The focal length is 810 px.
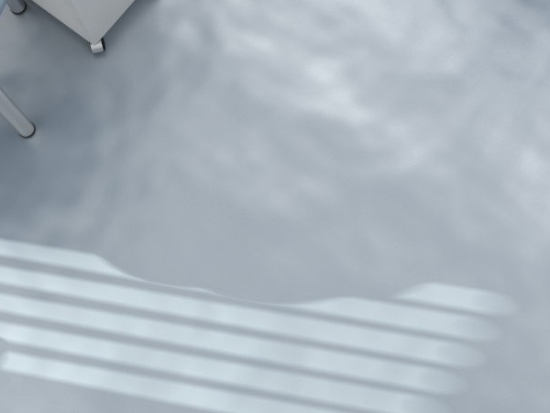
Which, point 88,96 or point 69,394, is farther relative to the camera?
point 88,96

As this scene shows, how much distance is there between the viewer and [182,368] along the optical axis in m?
2.62

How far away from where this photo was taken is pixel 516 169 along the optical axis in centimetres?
276

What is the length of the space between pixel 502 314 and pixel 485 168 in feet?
1.58

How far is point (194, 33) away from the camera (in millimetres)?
2888

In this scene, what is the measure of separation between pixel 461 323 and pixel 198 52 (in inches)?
50.3

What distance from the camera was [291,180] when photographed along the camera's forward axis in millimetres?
2760

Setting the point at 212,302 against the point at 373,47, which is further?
the point at 373,47

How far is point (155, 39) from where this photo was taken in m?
2.89

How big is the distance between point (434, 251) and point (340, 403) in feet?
1.88

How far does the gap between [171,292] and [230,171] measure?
1.48ft

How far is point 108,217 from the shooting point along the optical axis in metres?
2.73

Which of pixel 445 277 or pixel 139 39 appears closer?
pixel 445 277

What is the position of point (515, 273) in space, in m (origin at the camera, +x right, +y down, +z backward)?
(0.77, 0.21, -2.68)

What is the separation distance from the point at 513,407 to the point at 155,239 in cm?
124

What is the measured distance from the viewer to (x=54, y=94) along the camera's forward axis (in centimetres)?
284

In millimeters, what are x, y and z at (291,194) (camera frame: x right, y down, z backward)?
(53, -42, -2747)

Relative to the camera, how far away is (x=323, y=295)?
267 centimetres

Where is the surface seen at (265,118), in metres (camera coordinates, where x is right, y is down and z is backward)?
(-0.03, -0.30, -2.81)

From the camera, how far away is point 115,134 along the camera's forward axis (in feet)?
9.19

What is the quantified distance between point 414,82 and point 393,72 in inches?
3.1
